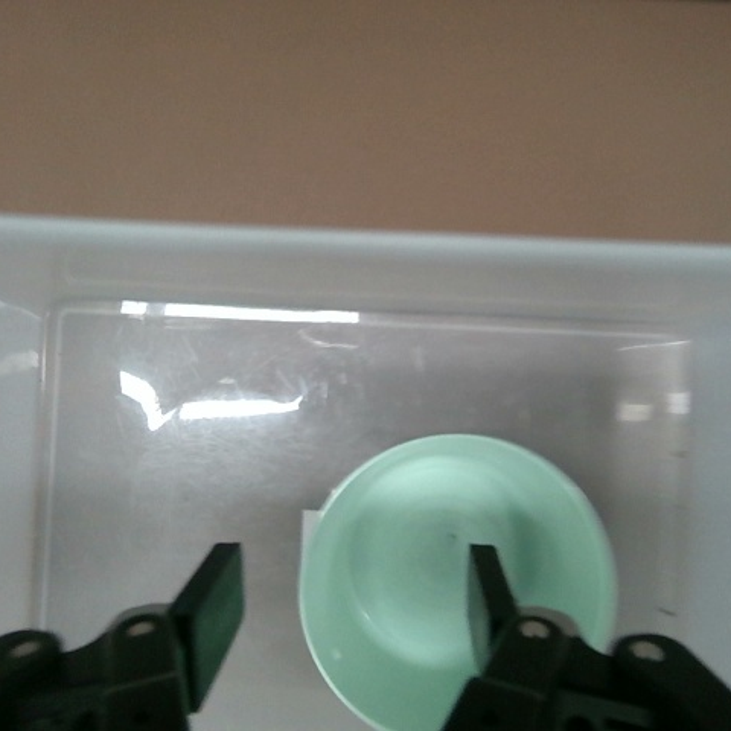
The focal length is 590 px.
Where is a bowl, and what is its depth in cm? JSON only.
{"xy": [416, 564], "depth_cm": 26.9}
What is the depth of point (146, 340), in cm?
26.9
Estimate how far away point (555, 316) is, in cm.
27.2
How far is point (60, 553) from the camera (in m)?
0.27
